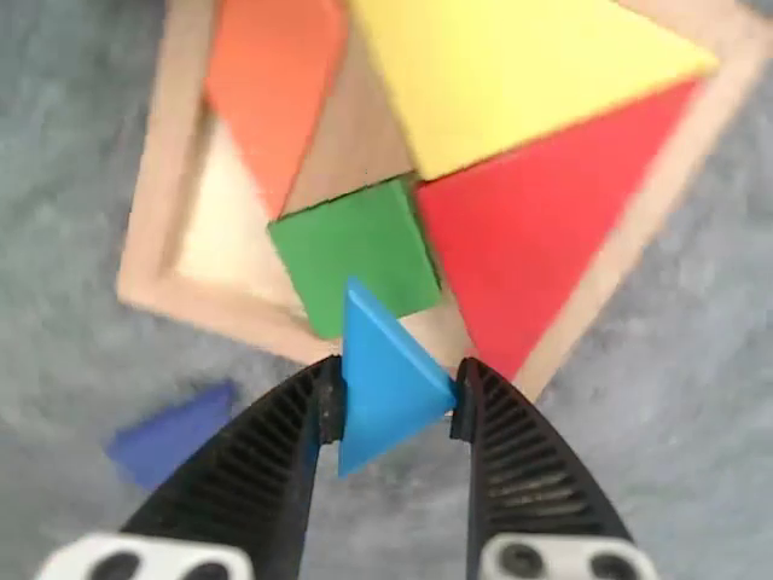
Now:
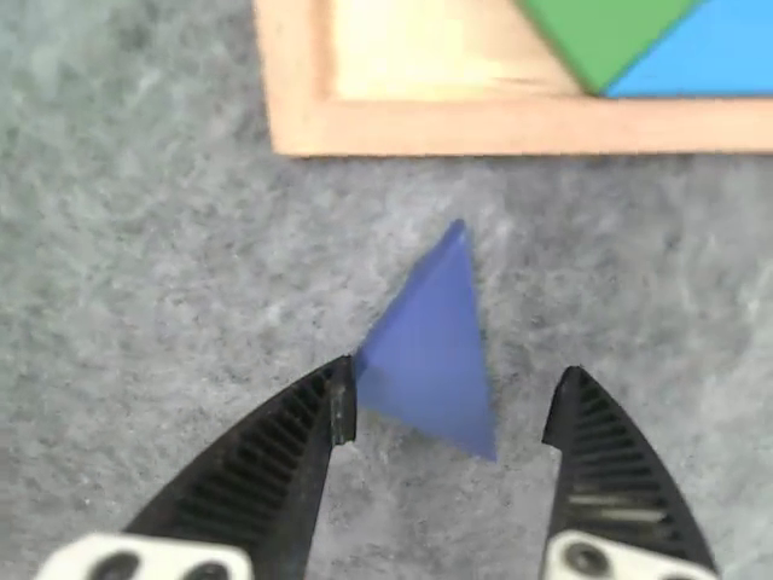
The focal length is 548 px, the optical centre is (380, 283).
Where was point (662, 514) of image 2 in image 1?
on the gripper
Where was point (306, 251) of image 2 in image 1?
[118, 350]
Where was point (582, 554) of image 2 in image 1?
on the gripper
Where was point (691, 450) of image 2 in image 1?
[360, 556]
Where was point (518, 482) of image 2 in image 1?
hidden
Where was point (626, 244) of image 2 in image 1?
hidden
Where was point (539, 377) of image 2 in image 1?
hidden
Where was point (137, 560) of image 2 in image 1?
on the gripper
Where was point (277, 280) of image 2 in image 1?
[90, 361]
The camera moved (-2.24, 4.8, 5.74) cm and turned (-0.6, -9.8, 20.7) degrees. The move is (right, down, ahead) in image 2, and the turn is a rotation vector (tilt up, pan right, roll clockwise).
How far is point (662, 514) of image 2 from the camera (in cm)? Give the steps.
Same point in image 1: it moves with the camera, so can't triangulate
Depth: about 8.2 cm
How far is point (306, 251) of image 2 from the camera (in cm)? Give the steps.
Same point in image 1: (118, 350)
Lens distortion: small
Corrected for the turn = (118, 350) rotated by (0.6, 9.8, -20.7) degrees = (260, 407)
Disparity in y = 407 - 251 = 156 px
Pixels from centre = 407 - 283 = 124 px
Depth = (focal length * move down - pixels from centre * move ahead) / disparity = (548 * 4.8 - 124 * 5.74) / 156 = (2630.4 - 711.76) / 156 = 1918.64 / 156 = 12.3 cm
